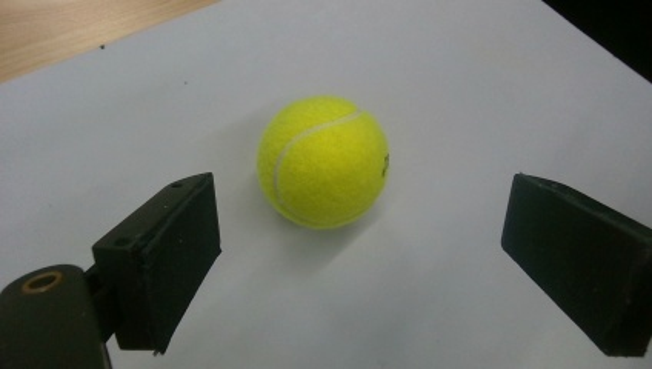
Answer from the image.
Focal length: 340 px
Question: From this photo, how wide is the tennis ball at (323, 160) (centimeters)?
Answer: 6.0 centimeters

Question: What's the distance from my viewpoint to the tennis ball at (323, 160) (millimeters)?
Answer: Somewhere near 139 millimeters.

